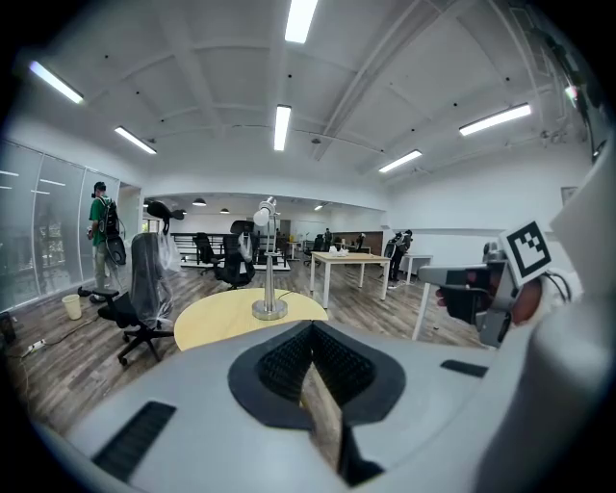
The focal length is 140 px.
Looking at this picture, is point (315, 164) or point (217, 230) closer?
point (315, 164)

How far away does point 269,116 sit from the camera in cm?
249.0

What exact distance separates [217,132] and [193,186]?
158.5 centimetres

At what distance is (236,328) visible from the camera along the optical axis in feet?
1.447

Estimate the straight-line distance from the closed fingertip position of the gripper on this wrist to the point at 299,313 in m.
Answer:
0.538

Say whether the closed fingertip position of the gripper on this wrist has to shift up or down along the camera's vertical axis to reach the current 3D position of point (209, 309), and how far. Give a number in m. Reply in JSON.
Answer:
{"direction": "down", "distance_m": 0.216}

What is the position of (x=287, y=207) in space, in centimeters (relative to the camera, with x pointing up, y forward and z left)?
(167.4, 577.7, 94.7)

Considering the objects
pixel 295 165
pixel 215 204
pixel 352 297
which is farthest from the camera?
pixel 215 204

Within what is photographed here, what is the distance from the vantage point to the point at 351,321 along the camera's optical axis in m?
1.735

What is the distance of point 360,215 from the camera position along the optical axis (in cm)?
615.8

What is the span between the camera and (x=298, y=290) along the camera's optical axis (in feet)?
8.977

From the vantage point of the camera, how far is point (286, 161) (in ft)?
12.500

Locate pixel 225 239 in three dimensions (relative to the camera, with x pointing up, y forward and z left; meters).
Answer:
(0.112, 1.641, 1.043)

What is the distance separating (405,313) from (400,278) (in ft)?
6.932

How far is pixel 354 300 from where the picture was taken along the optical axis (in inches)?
92.60

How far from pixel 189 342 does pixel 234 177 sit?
4.256m

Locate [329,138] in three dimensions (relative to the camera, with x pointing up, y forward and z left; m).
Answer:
(2.138, 2.412, -0.370)

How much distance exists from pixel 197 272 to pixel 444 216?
21.308 feet

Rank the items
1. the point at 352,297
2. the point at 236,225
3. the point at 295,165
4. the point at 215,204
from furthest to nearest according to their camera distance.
the point at 215,204 > the point at 295,165 > the point at 352,297 > the point at 236,225

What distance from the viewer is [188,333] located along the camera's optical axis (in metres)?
0.354

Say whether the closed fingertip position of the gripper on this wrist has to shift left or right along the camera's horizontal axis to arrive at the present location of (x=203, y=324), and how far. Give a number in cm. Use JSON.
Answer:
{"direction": "left", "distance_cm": 40.1}

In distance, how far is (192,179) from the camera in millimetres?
3204

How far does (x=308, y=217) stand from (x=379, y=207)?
2.815 metres

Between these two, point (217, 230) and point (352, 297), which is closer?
point (352, 297)

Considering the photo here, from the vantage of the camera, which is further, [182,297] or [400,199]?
[400,199]

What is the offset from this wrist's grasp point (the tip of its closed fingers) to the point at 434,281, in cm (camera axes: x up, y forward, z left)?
(0.4, 6.3, -17.4)

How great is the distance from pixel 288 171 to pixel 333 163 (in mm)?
1452
